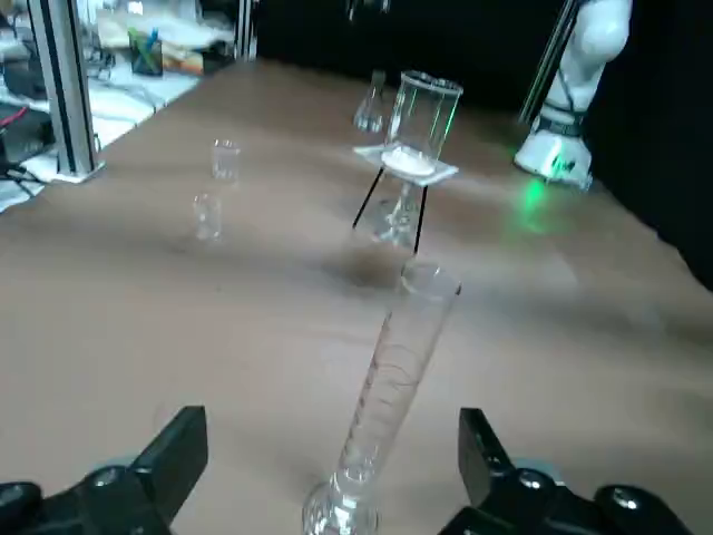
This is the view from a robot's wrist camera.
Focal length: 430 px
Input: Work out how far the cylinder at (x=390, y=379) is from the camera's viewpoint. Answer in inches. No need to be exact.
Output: approx. 9in
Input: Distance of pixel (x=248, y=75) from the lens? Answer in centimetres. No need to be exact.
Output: approx. 143cm
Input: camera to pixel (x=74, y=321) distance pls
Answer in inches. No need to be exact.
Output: approx. 18in
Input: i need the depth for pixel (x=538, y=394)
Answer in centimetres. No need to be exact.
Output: approx. 50cm
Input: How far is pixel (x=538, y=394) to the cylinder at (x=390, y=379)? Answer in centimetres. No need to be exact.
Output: approx. 33cm
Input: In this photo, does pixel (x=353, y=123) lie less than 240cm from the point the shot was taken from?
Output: yes
